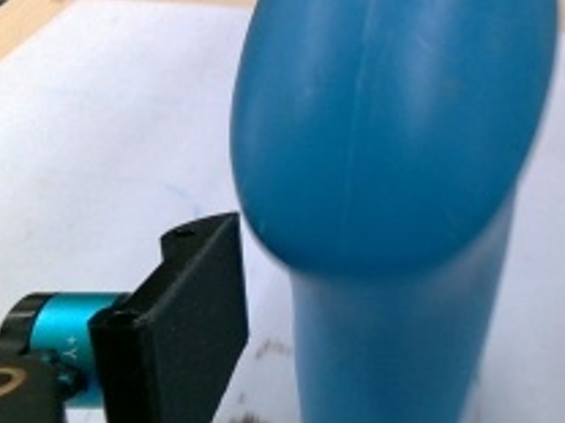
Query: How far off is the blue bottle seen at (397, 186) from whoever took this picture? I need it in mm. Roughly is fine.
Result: approx. 79 mm
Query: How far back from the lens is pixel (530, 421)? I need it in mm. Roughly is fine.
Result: approx. 203 mm
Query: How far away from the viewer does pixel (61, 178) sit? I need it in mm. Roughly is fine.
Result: approx. 346 mm
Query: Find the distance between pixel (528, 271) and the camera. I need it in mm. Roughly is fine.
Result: approx. 251 mm
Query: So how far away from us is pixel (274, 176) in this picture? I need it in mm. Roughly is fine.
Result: approx. 86 mm
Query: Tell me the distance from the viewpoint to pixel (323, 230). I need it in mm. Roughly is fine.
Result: approx. 83 mm
